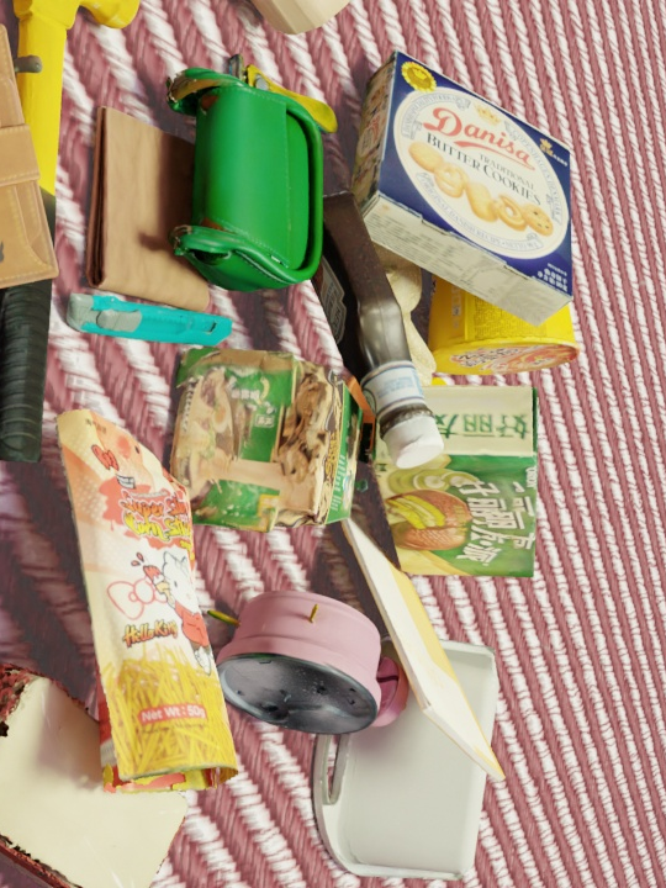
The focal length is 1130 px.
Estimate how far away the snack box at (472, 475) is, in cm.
87.8
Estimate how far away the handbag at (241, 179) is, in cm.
73.9
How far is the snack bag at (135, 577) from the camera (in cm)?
64.6
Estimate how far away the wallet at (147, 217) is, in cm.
72.7
